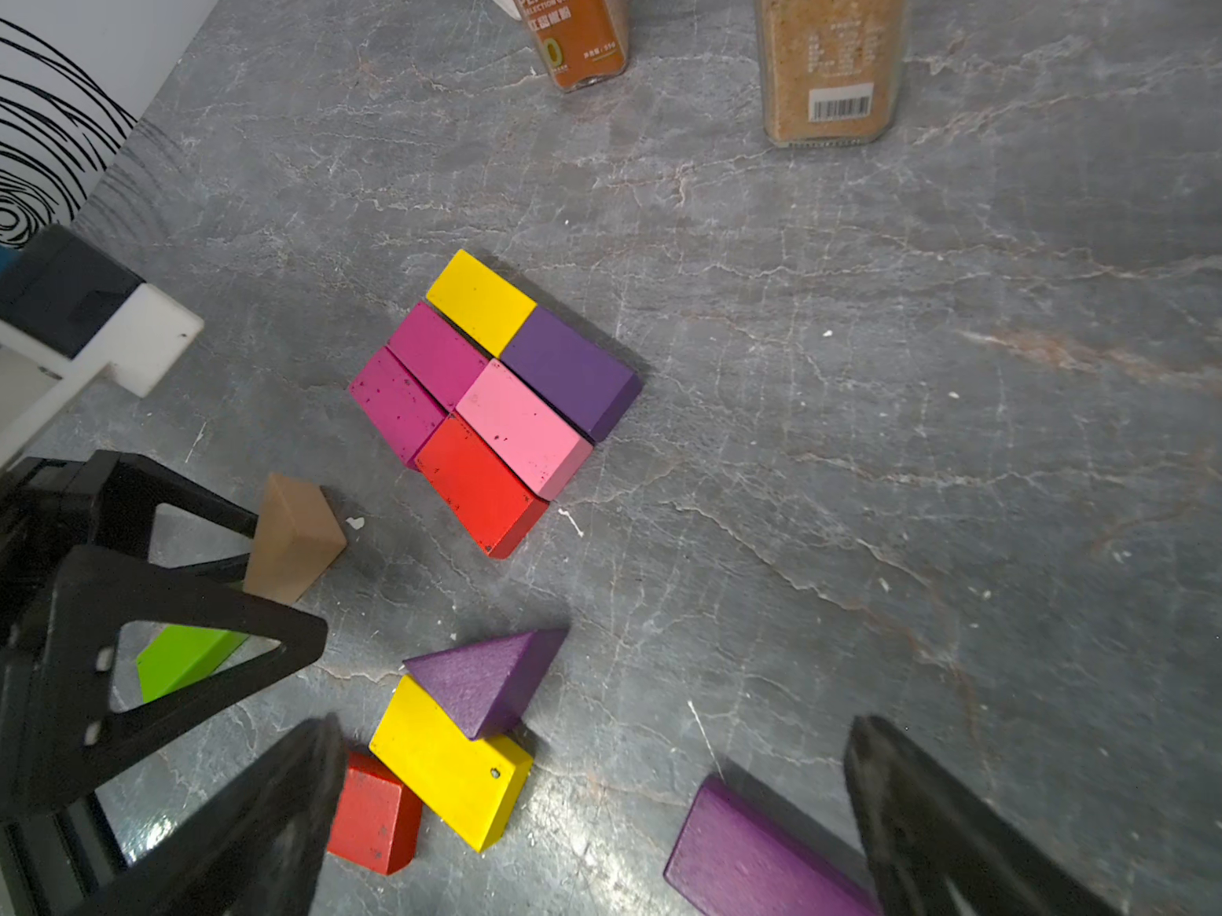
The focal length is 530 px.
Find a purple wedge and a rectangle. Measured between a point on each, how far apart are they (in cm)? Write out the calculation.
Purple wedge: at (754, 854), depth ≈ 15.5 cm
Rectangle: at (493, 397), depth ≈ 23.5 cm
Offset across the image ≈ 16.0 cm
Depth offset = 23.5 − 15.5 = 8.0 cm
Straight-line distance = √(offset across the image² + depth offset²) = √(16.0² + 8.0²) = 17.9 cm
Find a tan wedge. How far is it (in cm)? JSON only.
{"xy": [297, 536], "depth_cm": 23.7}
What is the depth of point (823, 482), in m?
0.190
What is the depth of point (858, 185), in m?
0.216
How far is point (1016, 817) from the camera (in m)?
0.148
